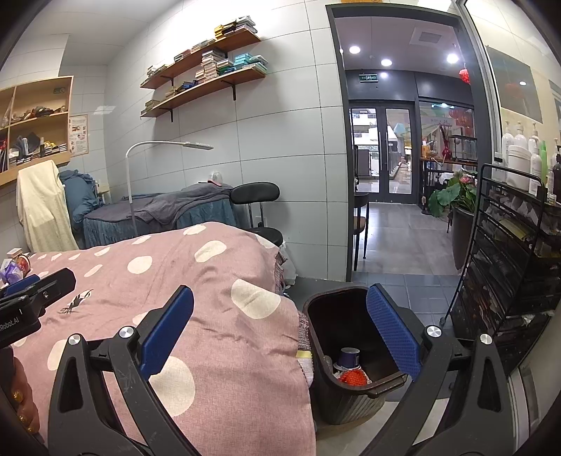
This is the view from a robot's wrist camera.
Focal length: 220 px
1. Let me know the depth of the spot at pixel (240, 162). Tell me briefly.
Maybe 1.45 m.
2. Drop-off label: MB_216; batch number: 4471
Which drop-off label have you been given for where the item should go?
The drop-off label is MB_216.
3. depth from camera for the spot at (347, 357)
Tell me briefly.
Roughly 0.56 m.
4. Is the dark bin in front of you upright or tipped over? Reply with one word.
Upright
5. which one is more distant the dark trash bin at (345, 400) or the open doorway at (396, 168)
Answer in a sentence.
My answer is the open doorway.
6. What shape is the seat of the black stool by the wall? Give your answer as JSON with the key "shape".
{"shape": "round"}
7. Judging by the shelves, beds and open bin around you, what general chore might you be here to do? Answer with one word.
Tidying
